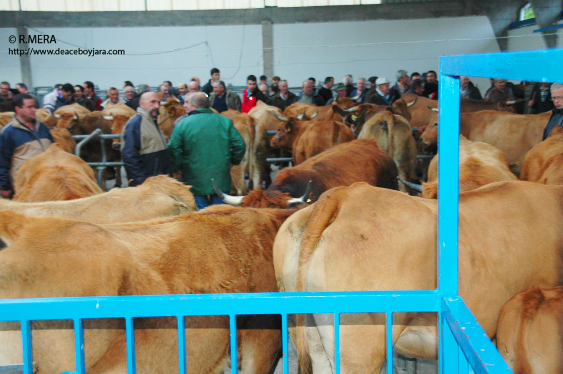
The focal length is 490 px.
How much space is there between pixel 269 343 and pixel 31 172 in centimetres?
306

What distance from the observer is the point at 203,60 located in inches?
677

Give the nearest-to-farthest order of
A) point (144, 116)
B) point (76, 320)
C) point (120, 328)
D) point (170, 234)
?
point (76, 320)
point (120, 328)
point (170, 234)
point (144, 116)

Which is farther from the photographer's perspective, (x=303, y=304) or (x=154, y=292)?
(x=154, y=292)

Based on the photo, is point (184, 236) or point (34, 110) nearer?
point (184, 236)

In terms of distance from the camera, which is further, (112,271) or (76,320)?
(112,271)

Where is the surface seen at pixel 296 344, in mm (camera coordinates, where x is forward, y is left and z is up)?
(2695, -84, -872)

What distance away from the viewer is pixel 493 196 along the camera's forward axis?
3.09 meters

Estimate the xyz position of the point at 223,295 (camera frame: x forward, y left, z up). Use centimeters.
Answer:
(171, 21, -38)

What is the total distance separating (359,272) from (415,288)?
30 centimetres

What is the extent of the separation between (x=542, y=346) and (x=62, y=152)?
176 inches

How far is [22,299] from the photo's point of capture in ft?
5.49

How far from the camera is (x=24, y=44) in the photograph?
1773cm

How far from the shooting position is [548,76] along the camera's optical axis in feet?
3.11

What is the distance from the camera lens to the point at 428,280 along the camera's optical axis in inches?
98.1

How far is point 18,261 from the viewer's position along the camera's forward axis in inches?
79.8

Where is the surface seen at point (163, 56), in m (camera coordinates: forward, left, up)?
(17.16, 4.17, 4.62)

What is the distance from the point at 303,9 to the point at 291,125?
11.4 metres

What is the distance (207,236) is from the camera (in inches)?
110

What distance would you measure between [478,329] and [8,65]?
1867 cm

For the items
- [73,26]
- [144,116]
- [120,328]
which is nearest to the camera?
[120,328]

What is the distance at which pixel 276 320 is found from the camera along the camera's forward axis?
2891 millimetres

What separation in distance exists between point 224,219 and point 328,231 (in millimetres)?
779
